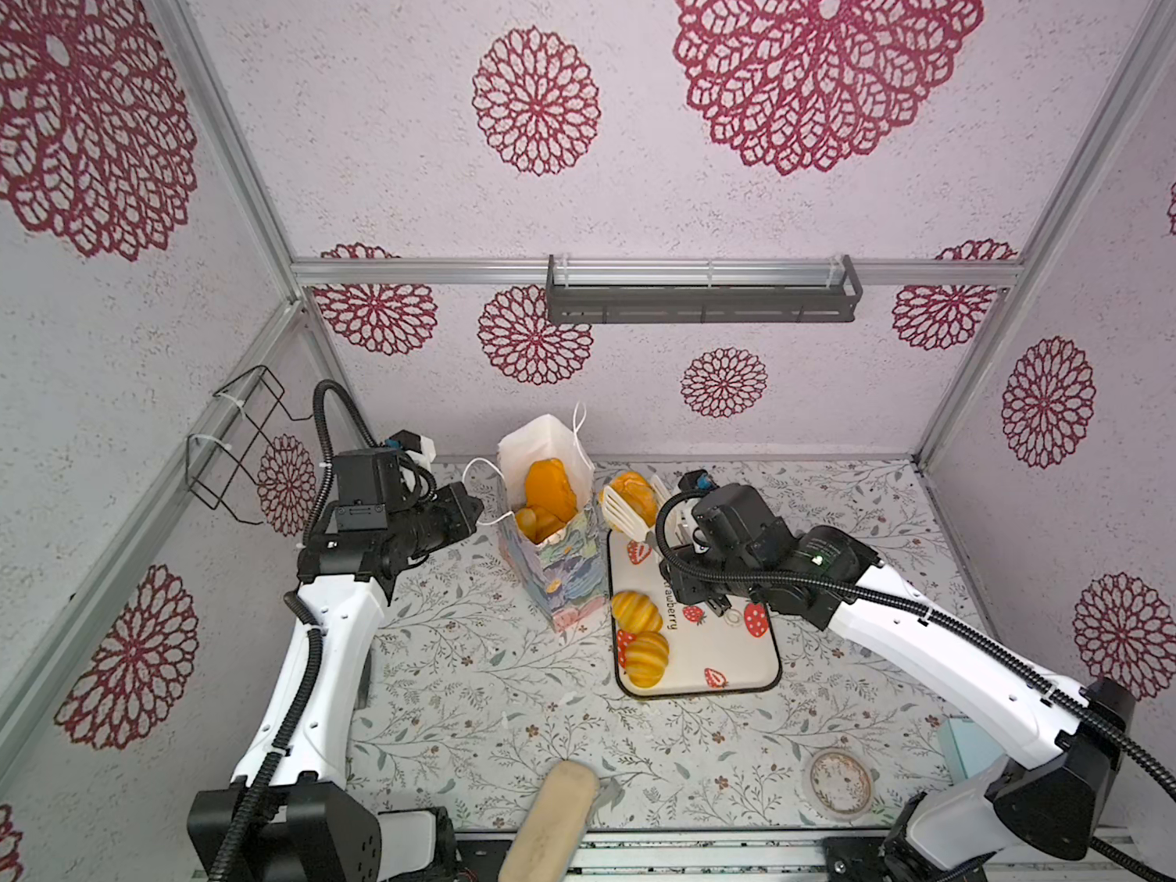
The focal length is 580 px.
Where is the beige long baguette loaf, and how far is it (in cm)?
(562, 799), 79.2 cm
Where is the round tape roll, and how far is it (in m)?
(838, 784), 0.832 m
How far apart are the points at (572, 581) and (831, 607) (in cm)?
46.8
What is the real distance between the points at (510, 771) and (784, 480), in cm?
76.0
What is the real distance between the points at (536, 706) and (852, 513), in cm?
70.8
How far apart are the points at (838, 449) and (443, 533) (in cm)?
92.6
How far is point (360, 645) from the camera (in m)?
0.504
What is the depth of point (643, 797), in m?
0.820
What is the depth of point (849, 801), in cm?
81.9
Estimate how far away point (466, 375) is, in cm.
112.3
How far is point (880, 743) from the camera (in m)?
0.869
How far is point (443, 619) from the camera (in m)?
1.003
